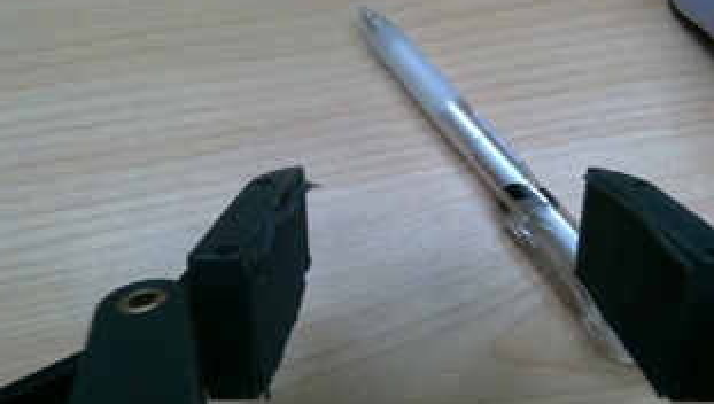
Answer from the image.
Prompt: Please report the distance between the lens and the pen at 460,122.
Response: 147 millimeters

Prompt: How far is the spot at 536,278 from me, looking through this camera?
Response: 132 millimeters

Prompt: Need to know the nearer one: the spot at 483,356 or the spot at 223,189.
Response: the spot at 483,356

